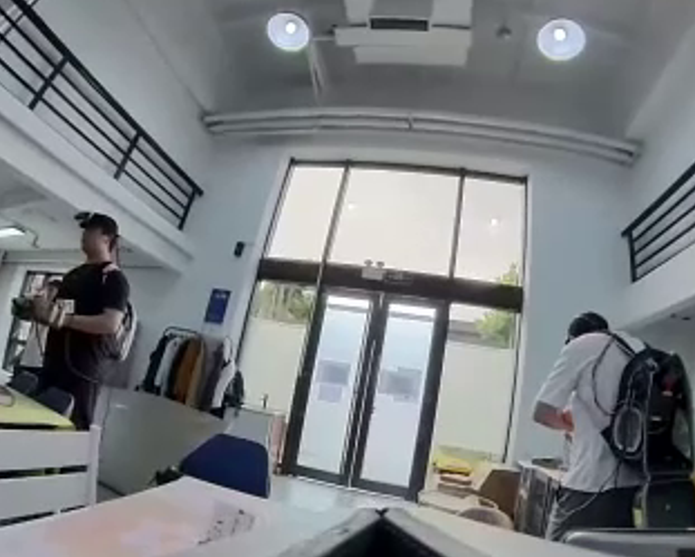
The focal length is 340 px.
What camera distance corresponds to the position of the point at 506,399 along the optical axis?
355.0cm

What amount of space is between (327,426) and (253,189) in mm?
3540

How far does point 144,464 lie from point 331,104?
5.09 meters

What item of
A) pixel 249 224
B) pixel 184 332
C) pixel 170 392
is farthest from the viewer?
pixel 249 224

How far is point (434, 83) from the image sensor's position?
4751 millimetres

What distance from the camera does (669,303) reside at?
247.4 cm

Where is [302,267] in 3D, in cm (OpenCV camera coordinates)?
(-61.2, -15.9, 469.1)

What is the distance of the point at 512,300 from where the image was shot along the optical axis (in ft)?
12.80

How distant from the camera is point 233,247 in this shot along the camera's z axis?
472.1 centimetres

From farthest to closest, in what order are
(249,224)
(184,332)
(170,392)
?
1. (249,224)
2. (184,332)
3. (170,392)

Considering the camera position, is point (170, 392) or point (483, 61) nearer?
point (170, 392)

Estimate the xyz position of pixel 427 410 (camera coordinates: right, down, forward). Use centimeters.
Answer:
(94.2, 154.2, 368.4)

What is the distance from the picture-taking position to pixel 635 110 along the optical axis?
3.38m

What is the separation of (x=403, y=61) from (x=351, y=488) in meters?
5.39

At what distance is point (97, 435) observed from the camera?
2.822ft

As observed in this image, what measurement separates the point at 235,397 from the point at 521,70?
222.10 inches

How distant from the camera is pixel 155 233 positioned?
4172 millimetres

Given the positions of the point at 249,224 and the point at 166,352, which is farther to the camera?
the point at 249,224

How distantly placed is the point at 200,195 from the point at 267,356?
2786 mm

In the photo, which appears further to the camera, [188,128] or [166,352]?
[188,128]

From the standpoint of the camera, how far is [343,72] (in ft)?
16.22

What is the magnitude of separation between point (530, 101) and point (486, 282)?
9.102ft

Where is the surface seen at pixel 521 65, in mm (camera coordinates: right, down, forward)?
(2283, -3031, 4084)
